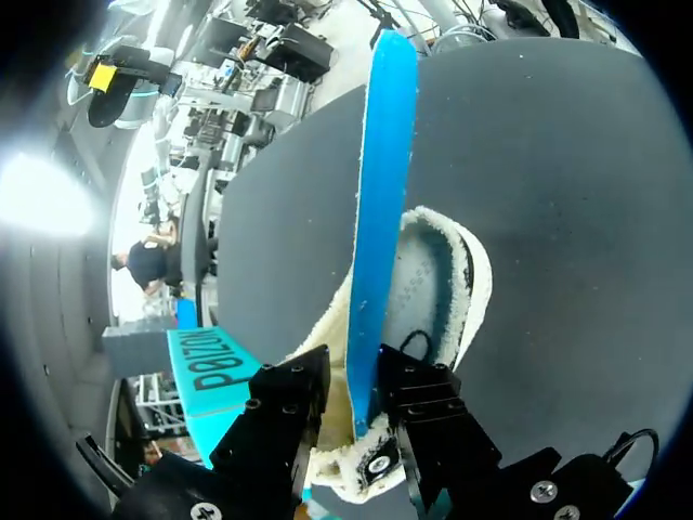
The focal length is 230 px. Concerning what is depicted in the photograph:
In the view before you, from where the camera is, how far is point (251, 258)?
14.58 inches

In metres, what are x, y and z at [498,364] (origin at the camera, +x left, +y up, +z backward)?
(-0.094, -0.064, -0.117)

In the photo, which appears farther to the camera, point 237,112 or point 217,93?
point 237,112

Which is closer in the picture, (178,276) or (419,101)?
(419,101)

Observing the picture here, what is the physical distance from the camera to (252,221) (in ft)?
1.231

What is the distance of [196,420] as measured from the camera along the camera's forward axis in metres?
0.169

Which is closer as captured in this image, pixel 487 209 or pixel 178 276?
pixel 487 209

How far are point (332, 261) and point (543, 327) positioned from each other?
0.620ft

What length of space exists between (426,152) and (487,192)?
6.0 cm

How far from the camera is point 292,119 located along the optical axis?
1.603 m

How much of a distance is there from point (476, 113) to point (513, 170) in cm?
5.5

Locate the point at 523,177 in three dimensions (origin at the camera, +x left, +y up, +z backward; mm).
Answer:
(-109, 57, -108)

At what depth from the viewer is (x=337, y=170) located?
0.225 m

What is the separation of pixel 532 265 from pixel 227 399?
0.330m

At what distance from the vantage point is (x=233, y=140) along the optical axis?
253.4 cm

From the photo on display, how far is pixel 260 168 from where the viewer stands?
0.376 m

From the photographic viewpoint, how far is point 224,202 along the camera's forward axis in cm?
54.6

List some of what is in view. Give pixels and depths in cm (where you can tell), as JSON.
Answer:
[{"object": "teal shoebox", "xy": [211, 369], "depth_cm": 28.3}, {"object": "cream shoe", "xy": [460, 286]}, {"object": "dark table", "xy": [563, 195]}, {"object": "blue insole", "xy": [381, 207], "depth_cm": 6.9}]
